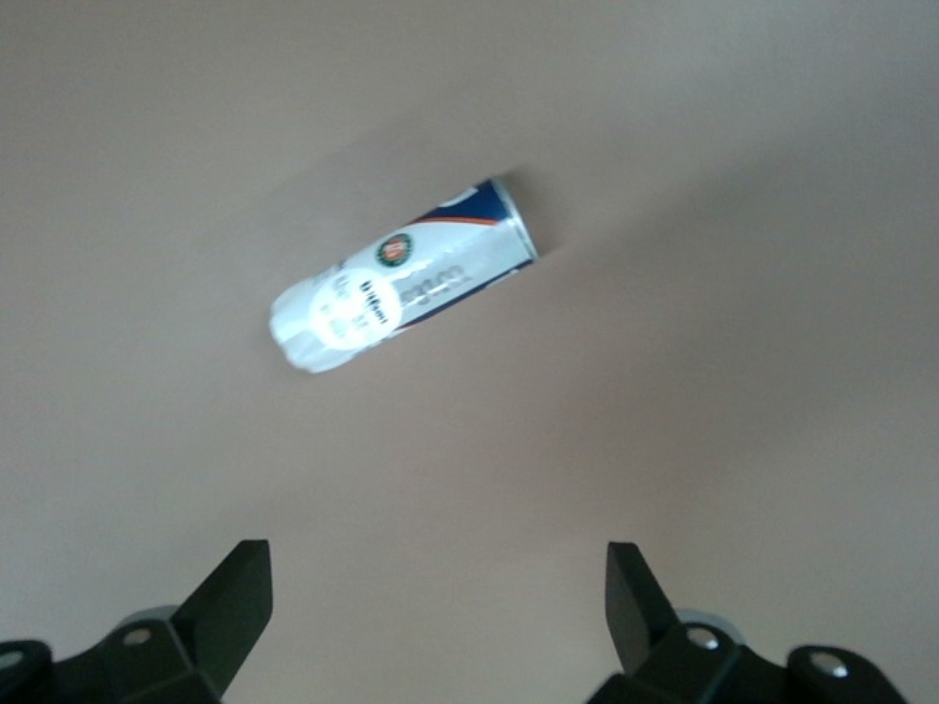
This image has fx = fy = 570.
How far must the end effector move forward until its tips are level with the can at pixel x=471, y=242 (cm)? 26.0cm.
